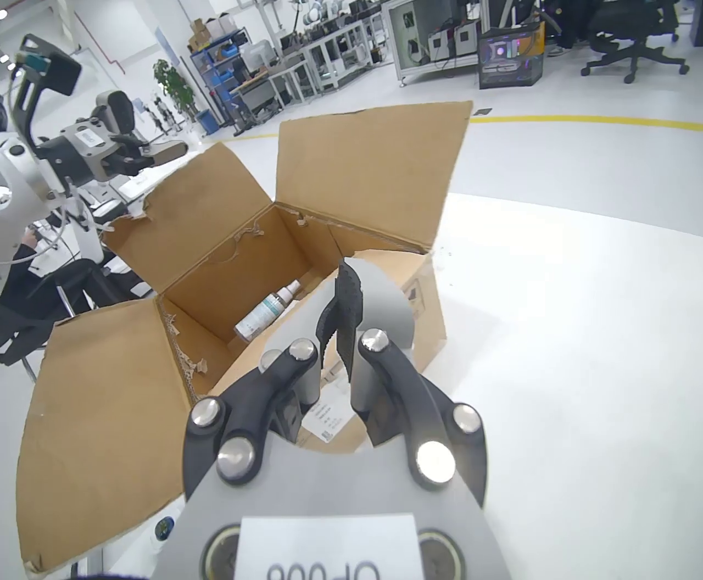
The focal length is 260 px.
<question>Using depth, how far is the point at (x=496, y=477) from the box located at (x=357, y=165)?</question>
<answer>0.351 meters</answer>
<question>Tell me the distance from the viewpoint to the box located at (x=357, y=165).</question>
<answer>0.303 meters</answer>
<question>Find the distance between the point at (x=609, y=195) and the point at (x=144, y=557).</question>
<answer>2.008 meters</answer>
